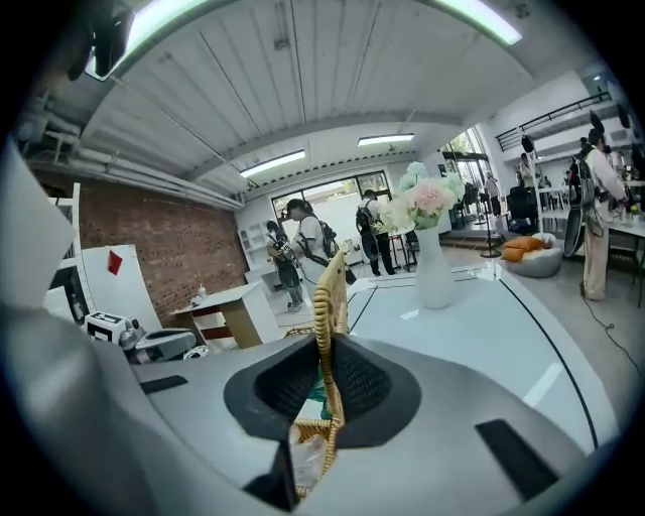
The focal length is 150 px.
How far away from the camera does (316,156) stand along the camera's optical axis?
10.361 feet

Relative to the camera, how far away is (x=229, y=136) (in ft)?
5.45

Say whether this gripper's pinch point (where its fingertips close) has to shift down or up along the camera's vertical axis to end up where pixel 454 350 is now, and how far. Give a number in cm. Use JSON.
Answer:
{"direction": "down", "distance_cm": 11.0}

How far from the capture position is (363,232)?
2472 millimetres

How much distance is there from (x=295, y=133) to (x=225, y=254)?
2885 millimetres

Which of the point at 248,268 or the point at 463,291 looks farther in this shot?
the point at 248,268

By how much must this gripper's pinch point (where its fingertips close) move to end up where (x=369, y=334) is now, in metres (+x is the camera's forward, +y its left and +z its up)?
(0.232, -0.111, -0.127)

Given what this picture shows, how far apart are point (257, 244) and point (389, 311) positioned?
160.66 inches

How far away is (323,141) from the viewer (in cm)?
259.8

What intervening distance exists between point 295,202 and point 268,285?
3.04 metres

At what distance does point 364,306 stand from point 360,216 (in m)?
2.16

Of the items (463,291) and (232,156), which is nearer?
(463,291)

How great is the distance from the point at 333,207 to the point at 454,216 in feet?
12.38

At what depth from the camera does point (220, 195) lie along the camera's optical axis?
2.70 m

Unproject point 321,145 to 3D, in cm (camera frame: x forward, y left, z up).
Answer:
(274.1, 8.6, 237.9)

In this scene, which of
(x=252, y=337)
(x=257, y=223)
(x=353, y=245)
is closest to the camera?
(x=252, y=337)

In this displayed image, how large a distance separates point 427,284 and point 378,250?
2304 mm

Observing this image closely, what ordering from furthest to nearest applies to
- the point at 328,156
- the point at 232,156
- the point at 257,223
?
1. the point at 257,223
2. the point at 328,156
3. the point at 232,156

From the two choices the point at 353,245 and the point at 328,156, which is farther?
the point at 353,245

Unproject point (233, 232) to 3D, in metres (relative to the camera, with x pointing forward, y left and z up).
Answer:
(3.707, 2.506, 0.735)

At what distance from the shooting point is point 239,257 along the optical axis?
370.4 centimetres

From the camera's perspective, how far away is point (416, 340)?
264 millimetres

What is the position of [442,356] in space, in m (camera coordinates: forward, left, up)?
(0.201, -0.205, -0.170)

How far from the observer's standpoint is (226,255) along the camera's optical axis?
3.17 metres

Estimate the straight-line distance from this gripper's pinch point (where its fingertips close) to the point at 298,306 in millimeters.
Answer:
2741

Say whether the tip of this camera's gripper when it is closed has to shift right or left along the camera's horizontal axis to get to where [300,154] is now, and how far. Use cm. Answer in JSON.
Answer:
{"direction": "left", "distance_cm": 42.9}

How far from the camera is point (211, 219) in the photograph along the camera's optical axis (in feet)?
9.43
